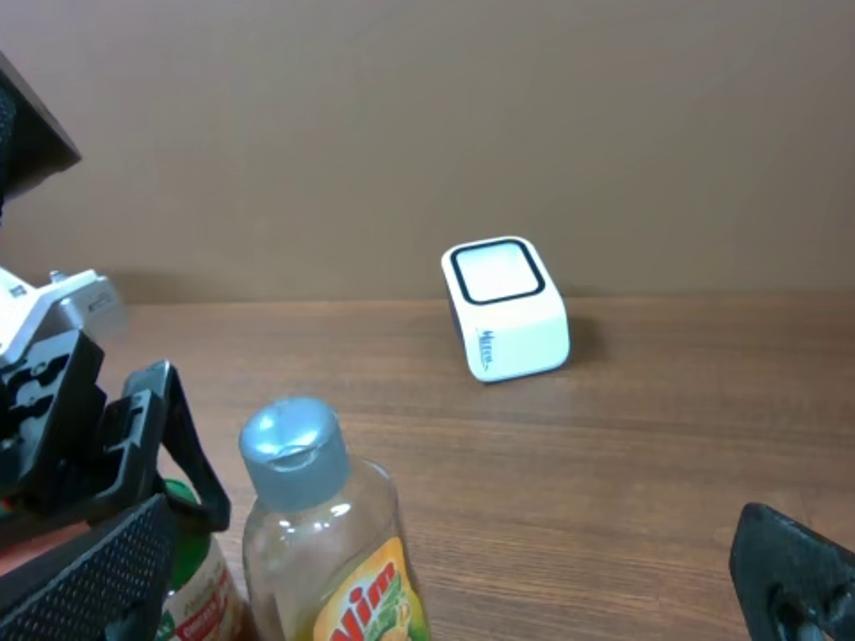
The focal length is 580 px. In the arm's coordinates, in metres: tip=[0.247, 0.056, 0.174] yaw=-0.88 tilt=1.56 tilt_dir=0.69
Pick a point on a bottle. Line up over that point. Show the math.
Bottle: at (330, 579)
Where the gripper would land: below the image
Offset right in the image ≈ -0.050 m
Offset up in the image ≈ 0.062 m
Image right, in the arm's axes = (cos(yaw), sin(yaw)) = (cos(-0.88), sin(-0.88)) = (0.637, -0.771)
Image up, in the arm's axes = (-sin(yaw), cos(yaw)) = (0.771, 0.637)
Move = offset right · image right + offset up · image up = -0.050 · (0.637, -0.771) + 0.062 · (0.771, 0.637) = (0.016, 0.078) m
Target = tip + move = (0.247, 0.056) + (0.016, 0.078) = (0.263, 0.134) m
Distance to move = √(0.016² + 0.078²) = 0.080 m
Already lined up (within 0.02 m)? 0.080 ≥ 0.02, so no
